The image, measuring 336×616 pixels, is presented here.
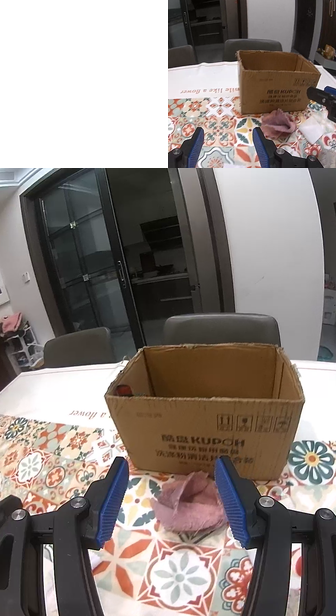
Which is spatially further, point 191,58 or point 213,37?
point 213,37

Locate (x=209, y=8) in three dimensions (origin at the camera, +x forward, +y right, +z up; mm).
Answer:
(2737, -1089, 2311)

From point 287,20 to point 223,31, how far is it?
867 millimetres

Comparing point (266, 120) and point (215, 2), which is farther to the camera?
point (215, 2)

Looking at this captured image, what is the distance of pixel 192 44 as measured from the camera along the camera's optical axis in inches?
52.52

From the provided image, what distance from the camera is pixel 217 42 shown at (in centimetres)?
307.5

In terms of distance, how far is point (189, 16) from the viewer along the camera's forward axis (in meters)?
2.73

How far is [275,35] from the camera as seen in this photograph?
133.2 centimetres

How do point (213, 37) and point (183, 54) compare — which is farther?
point (213, 37)

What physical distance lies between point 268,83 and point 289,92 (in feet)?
0.24

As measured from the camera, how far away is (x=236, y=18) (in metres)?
1.28

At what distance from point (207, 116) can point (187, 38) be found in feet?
4.52

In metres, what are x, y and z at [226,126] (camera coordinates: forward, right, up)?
(0.302, -0.071, -0.119)

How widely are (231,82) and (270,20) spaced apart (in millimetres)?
1108

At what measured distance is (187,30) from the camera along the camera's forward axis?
1202 millimetres

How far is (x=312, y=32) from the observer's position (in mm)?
2361

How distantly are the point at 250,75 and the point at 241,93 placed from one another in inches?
2.23

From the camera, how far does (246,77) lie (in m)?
0.26

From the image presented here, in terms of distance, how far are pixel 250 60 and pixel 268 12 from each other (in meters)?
1.10

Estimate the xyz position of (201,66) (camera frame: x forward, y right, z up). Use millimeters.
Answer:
(585, -273, 101)

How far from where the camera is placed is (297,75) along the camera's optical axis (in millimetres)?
276

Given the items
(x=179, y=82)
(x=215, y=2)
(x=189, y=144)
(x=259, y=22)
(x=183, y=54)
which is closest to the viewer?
(x=189, y=144)

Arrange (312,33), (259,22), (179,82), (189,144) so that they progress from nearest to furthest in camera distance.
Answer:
(189,144)
(179,82)
(259,22)
(312,33)
